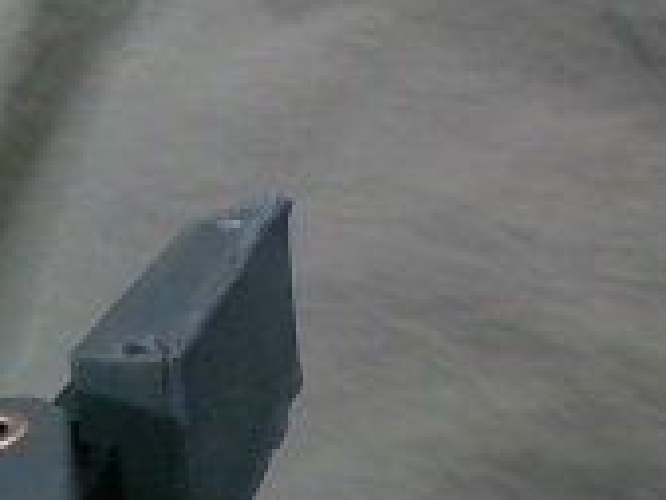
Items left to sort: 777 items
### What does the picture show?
A blurry close-up shows a dark grey, angular gripper part in front of a soft-looking, greyish-beige surface that resembles fabric.

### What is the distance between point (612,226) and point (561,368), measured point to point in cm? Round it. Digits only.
3

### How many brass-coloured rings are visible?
There is one brass-coloured ring visible.

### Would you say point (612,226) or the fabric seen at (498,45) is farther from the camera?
fabric seen at (498,45)

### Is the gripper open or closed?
I can't tell, because only part of the gripper is in view.

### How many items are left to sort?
777 items.

